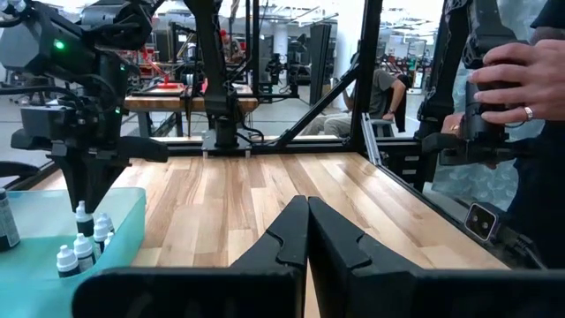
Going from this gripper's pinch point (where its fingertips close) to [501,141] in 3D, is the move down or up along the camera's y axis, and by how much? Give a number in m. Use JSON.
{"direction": "up", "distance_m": 0.044}

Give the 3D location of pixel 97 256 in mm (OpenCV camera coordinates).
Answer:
(-230, 116, 348)

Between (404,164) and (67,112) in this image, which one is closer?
(67,112)

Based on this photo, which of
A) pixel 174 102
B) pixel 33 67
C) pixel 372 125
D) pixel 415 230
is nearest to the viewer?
pixel 33 67

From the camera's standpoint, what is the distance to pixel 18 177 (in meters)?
0.546

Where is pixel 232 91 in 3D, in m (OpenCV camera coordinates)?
(-0.130, -0.176, 0.713)

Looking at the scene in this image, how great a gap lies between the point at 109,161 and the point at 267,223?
0.236 metres

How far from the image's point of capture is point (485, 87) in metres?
0.341

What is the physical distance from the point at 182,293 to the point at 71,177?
0.376m

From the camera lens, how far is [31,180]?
21.82 inches

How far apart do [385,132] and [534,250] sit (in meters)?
0.530

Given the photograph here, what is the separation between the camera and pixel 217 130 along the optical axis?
0.741 meters

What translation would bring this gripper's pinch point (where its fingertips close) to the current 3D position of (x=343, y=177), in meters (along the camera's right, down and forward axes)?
(0.125, 0.016, 0.545)

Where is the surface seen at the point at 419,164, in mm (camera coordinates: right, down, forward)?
(406, 9, 856)

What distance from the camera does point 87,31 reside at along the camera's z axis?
1.104 feet

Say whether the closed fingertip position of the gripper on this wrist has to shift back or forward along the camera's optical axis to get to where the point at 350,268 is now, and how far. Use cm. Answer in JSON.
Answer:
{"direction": "back", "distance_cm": 5.1}

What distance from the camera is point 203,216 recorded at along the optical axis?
45.7 cm

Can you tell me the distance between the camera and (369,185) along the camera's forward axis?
2.020ft

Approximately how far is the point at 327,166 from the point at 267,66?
2.744m

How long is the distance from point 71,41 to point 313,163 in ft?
1.769

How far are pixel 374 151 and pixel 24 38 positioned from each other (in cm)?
69.0

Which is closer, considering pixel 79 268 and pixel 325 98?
pixel 79 268

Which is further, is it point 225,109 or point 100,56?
point 225,109

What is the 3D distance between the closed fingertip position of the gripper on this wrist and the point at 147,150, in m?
0.311

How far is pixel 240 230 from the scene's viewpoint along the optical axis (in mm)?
422

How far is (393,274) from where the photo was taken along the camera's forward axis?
0.042 meters

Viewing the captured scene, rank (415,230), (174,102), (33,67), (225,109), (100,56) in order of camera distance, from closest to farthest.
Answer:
(33,67) < (100,56) < (415,230) < (225,109) < (174,102)
